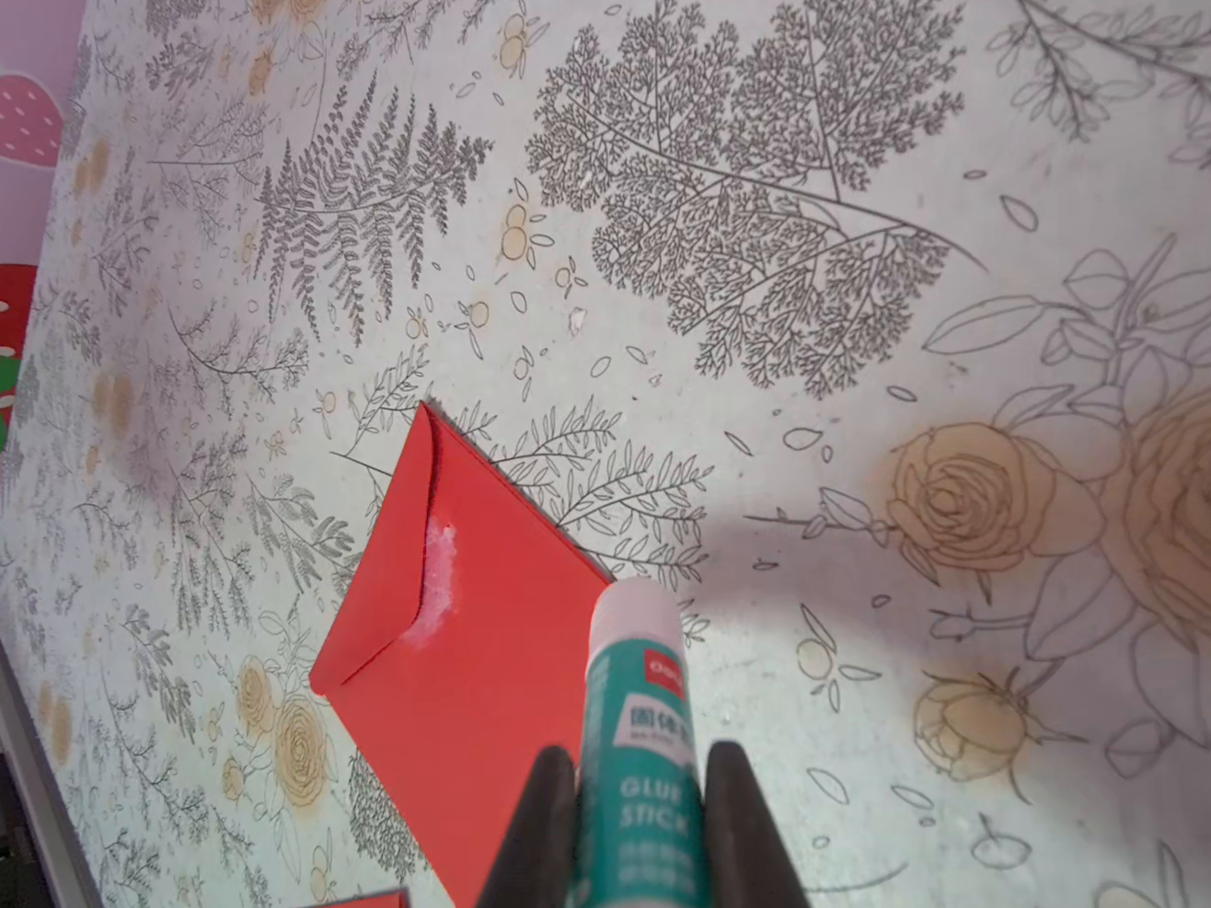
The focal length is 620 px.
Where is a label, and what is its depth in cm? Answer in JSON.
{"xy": [638, 856], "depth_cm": 7.4}
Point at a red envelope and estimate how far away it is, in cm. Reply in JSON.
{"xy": [447, 672], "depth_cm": 19.0}
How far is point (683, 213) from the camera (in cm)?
15.7
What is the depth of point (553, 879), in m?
0.07
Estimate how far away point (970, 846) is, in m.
0.11
